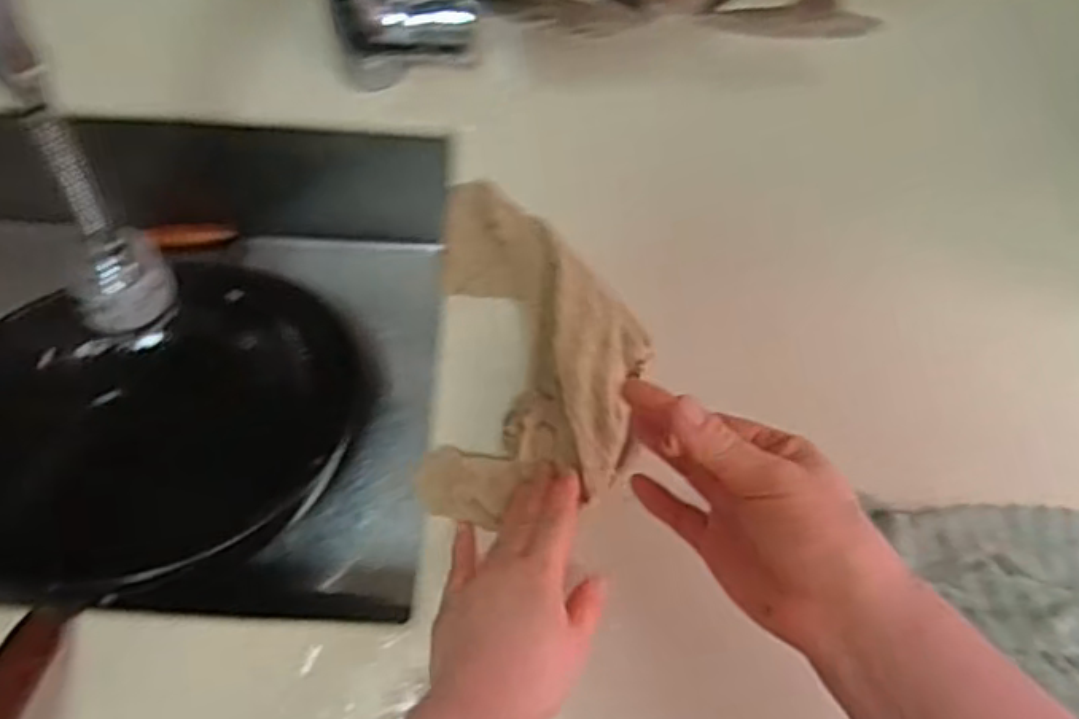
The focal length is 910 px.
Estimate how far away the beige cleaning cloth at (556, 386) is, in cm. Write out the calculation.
Opposite edges: (499, 188), (466, 524)
True size ≈ 21.2 cm
Size in the image = √((499 − 466)² + (524 − 188)²) = 338 px
Distance = focal length × true size ÷ size in the image = 910 × 21.2 ÷ 338 = 57.1 cm
